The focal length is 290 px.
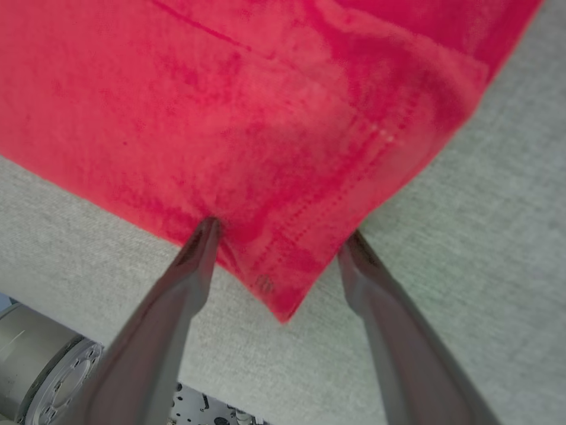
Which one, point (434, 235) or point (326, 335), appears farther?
point (326, 335)

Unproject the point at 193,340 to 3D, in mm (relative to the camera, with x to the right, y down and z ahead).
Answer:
(-42, 59, 133)

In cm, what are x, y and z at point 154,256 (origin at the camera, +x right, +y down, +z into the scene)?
(-5.2, 1.8, 11.6)

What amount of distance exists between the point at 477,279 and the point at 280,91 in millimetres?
85

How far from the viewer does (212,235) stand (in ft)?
0.311

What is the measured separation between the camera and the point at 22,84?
93 millimetres

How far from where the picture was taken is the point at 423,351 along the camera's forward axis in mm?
63

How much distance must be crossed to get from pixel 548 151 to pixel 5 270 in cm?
23.7

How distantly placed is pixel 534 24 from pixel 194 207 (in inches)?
4.17

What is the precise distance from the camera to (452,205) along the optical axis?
0.087 metres

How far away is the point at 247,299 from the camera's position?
116 mm

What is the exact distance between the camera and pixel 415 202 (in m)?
0.088

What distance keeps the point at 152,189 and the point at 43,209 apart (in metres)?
0.061

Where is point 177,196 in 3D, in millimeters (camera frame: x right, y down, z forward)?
(-37, -6, 100)

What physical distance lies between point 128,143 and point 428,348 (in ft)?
0.341

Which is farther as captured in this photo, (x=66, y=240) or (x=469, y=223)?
(x=66, y=240)

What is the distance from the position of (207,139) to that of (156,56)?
1.09 inches

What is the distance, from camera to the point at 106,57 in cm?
8.4

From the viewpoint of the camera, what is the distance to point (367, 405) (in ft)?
0.417

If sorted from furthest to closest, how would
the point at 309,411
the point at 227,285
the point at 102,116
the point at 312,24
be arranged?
1. the point at 309,411
2. the point at 227,285
3. the point at 102,116
4. the point at 312,24

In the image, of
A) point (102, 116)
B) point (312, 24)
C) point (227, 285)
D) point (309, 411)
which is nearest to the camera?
point (312, 24)

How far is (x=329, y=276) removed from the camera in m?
0.106

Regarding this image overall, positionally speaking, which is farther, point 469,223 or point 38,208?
point 38,208
